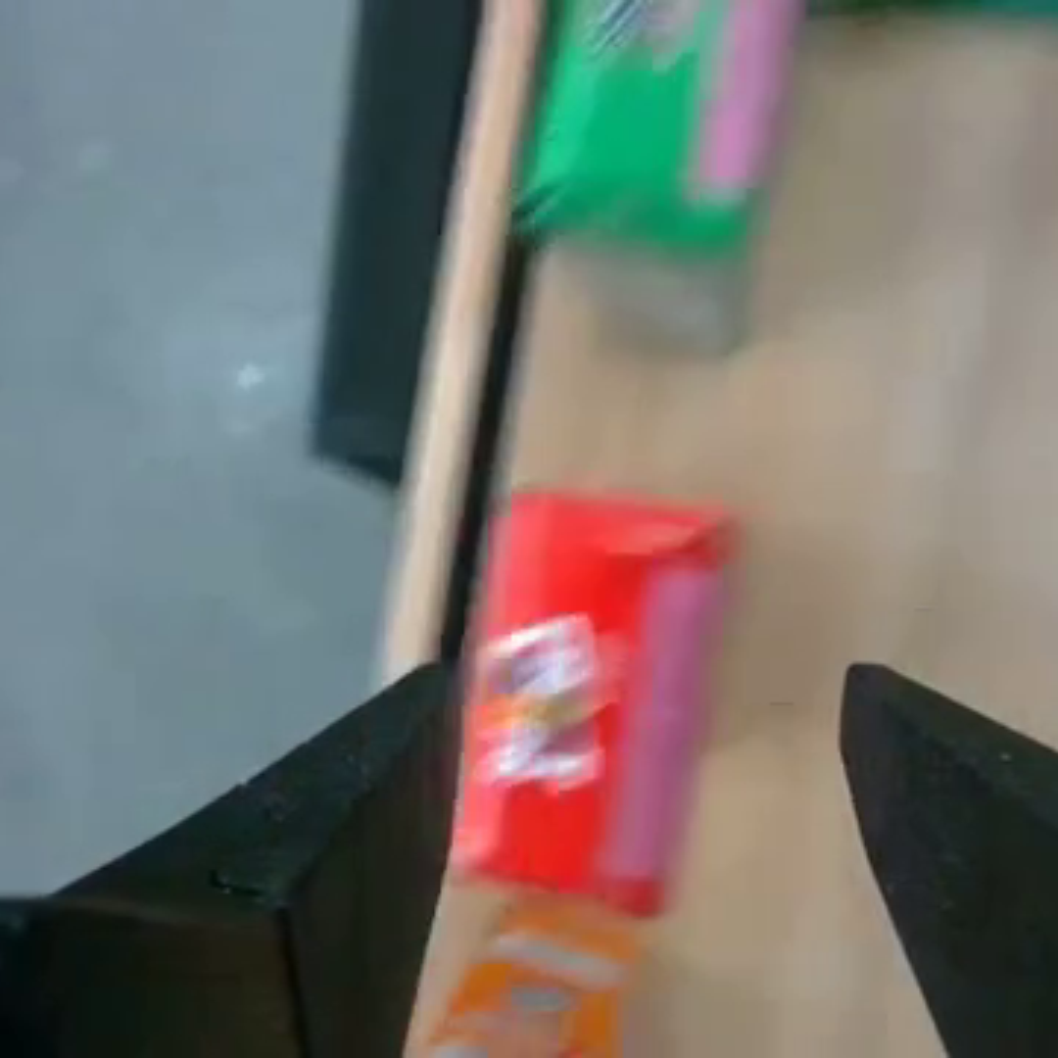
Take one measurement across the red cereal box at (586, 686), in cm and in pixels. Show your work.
True span ≈ 6.8 cm
Opposite edges: (556, 889), (616, 497)
Span in pixels = √((616 − 556)² + (889 − 497)²) = 397 px
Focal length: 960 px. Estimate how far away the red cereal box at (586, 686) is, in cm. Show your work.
Distance = focal length × true span / span in pixels = 960 × 6.8 / 397 = 16.4 cm
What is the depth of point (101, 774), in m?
1.276
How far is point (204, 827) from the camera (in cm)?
6.8
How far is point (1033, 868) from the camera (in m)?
0.070
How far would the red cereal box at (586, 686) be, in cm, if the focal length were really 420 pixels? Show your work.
Distance = focal length × true span / span in pixels = 420 × 6.8 / 397 = 7.2 cm
